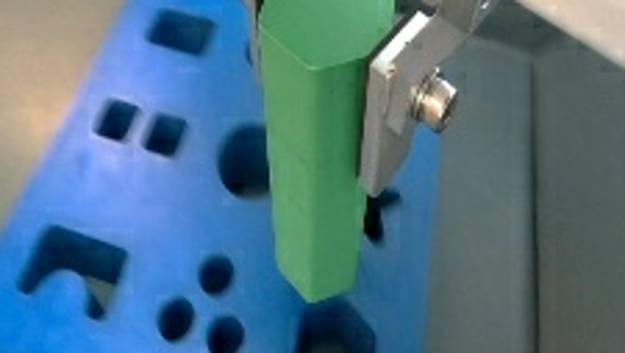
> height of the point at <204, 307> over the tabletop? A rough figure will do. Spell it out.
two inches
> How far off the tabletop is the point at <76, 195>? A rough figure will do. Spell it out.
two inches
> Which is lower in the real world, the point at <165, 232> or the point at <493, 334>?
the point at <493, 334>
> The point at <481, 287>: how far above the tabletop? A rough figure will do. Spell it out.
zero inches
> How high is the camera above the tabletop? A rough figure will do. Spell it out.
ten inches
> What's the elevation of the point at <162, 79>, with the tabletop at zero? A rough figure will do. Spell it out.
two inches
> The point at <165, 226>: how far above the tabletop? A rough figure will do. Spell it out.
two inches
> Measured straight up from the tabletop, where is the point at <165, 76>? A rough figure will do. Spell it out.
two inches
